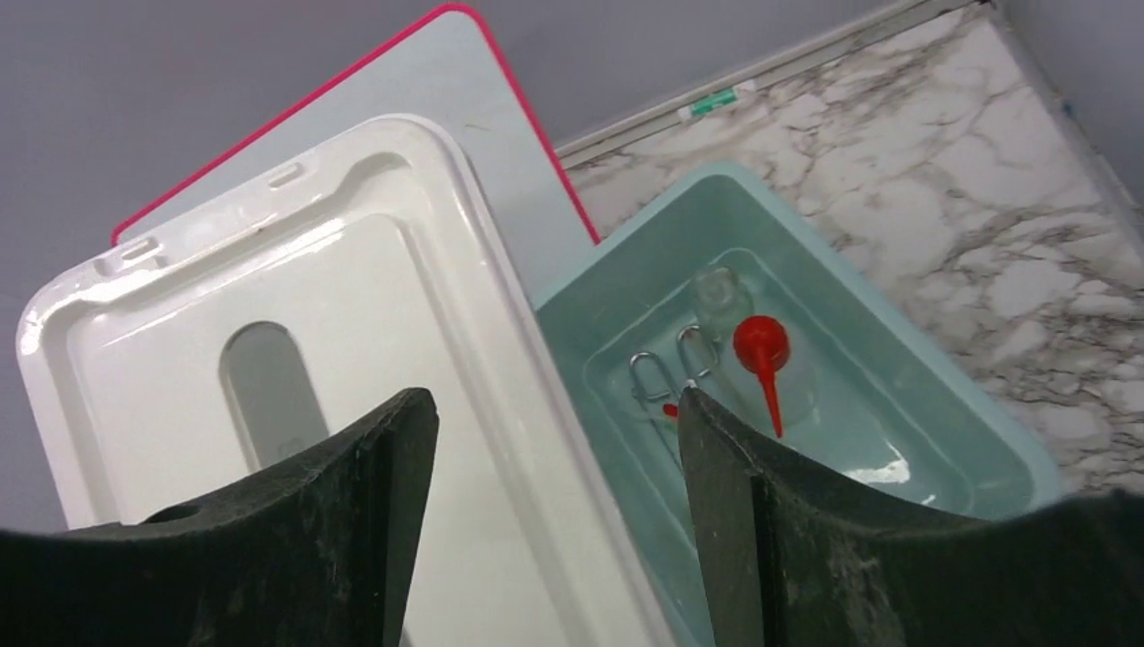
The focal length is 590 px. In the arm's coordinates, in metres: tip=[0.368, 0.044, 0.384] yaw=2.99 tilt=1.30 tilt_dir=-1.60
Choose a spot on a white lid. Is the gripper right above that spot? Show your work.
White lid: pixel (347, 250)
Going straight down, the gripper lands at: (756, 517)
Offset right in the picture ≈ -0.101 m
Offset up in the picture ≈ 0.079 m
Picture right, in the arm's axes = (cos(yaw), sin(yaw)) = (cos(2.99), sin(2.99)) = (-0.989, 0.151)
Picture up, in the arm's axes = (-sin(yaw), cos(yaw)) = (-0.151, -0.989)
Move = offset right · picture right + offset up · picture up = -0.101 · (-0.989, 0.151) + 0.079 · (-0.151, -0.989) = (0.088, -0.093) m
New position = tip + move = (0.368, 0.044) + (0.088, -0.093) = (0.456, -0.049) m
Length of the move = √(0.088² + (-0.093)²) = 0.128 m
Lined up (within 0.02 m)? 0.128 ≥ 0.02, so no
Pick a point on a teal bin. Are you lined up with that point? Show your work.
Teal bin: pixel (903, 427)
Going straight down, the gripper lands at: (756, 517)
Offset right in the picture ≈ 0.114 m
Offset up in the picture ≈ 0.056 m
Picture right, in the arm's axes = (cos(yaw), sin(yaw)) = (cos(2.99), sin(2.99)) = (-0.989, 0.151)
Picture up, in the arm's axes = (-sin(yaw), cos(yaw)) = (-0.151, -0.989)
Move = offset right · picture right + offset up · picture up = 0.114 · (-0.989, 0.151) + 0.056 · (-0.151, -0.989) = (-0.121, -0.038) m
New position = tip + move = (0.368, 0.044) + (-0.121, -0.038) = (0.247, 0.006) m
Length of the move = √((-0.121)² + (-0.038)²) = 0.127 m
Lined up (within 0.02 m)? 0.127 ≥ 0.02, so no
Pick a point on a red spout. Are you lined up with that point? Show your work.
Red spout: pixel (760, 336)
Going straight down, the gripper lands at: (756, 517)
Offset right in the picture ≈ 0.034 m
Offset up in the picture ≈ 0.092 m
Picture right, in the arm's axes = (cos(yaw), sin(yaw)) = (cos(2.99), sin(2.99)) = (-0.989, 0.151)
Picture up, in the arm's axes = (-sin(yaw), cos(yaw)) = (-0.151, -0.989)
Move = offset right · picture right + offset up · picture up = 0.034 · (-0.989, 0.151) + 0.092 · (-0.151, -0.989) = (-0.048, -0.086) m
New position = tip + move = (0.368, 0.044) + (-0.048, -0.086) = (0.320, -0.042) m
Length of the move = √((-0.048)² + (-0.086)²) = 0.098 m
Lined up (within 0.02 m)? 0.098 ≥ 0.02, so no
